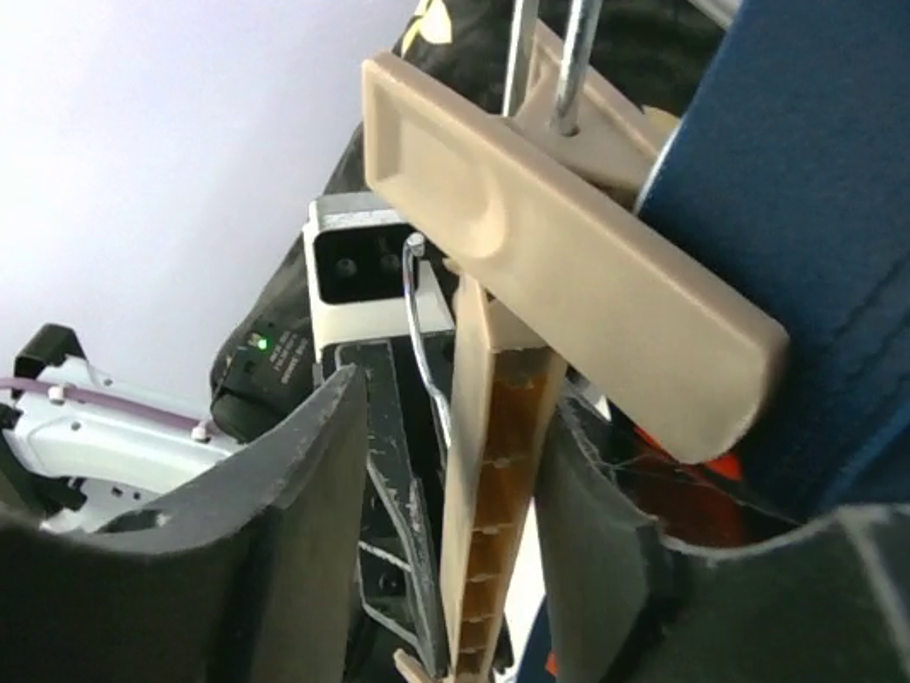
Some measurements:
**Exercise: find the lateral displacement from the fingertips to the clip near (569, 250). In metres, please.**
right 0.018 m

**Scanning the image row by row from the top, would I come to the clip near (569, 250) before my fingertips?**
yes

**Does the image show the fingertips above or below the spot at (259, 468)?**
above

